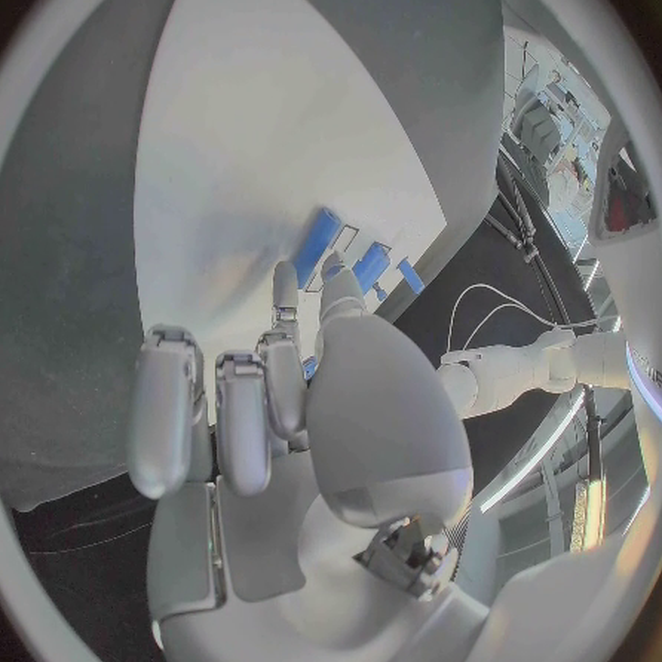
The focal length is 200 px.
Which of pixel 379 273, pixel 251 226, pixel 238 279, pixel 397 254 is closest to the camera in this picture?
pixel 251 226

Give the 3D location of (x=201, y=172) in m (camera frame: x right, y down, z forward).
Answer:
(-0.052, -0.052, 0.060)

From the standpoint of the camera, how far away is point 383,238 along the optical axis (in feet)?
0.659

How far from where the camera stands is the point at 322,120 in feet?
0.251

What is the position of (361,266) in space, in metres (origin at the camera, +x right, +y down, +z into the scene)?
(0.026, -0.044, 0.165)

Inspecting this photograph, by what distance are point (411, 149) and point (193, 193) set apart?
6.06 inches

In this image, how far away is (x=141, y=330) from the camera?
88 millimetres

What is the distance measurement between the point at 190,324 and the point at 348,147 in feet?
0.439

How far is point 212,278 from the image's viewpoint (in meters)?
0.103

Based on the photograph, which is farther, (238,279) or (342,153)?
(238,279)

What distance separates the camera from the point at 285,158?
81mm

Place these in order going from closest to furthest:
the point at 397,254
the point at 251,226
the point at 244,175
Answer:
1. the point at 244,175
2. the point at 251,226
3. the point at 397,254

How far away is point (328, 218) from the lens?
0.386 feet

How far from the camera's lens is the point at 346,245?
0.147 meters

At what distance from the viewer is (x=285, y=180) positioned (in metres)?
0.090

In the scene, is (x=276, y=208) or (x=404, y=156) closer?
(x=276, y=208)

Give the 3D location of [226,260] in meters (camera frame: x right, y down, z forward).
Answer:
(-0.059, -0.033, 0.102)

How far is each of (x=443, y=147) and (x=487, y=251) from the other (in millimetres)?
631

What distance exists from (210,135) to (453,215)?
386 millimetres

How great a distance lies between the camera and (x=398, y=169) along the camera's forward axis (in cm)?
13.6

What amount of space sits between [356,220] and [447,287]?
0.667m

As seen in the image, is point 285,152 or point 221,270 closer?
point 285,152
